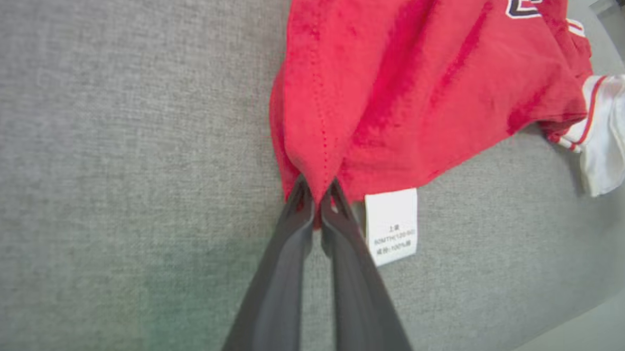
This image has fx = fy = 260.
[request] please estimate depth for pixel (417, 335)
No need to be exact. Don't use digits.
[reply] One hundred twenty-five millimetres
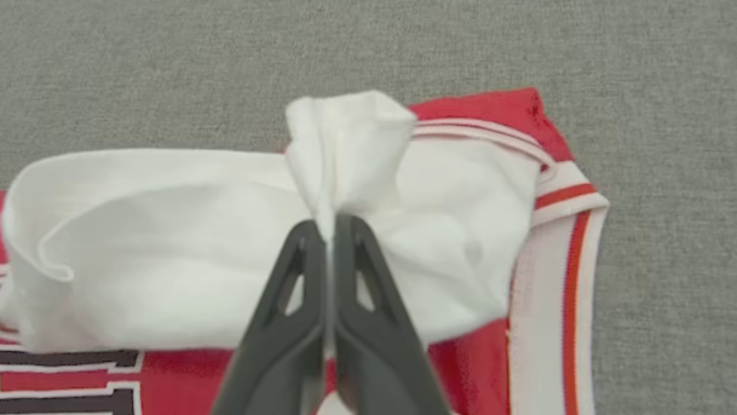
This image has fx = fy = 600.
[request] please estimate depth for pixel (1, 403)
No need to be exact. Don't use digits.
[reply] One hundred seventy-seven millimetres
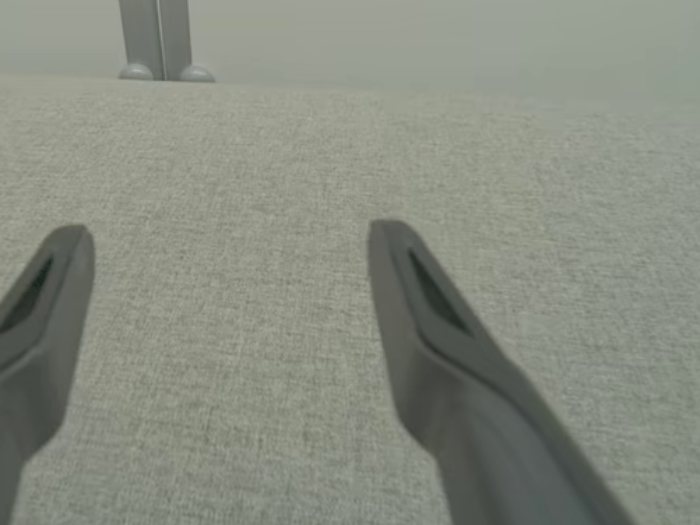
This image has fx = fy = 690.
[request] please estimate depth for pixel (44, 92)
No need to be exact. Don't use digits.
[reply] Three hundred sixty-five millimetres
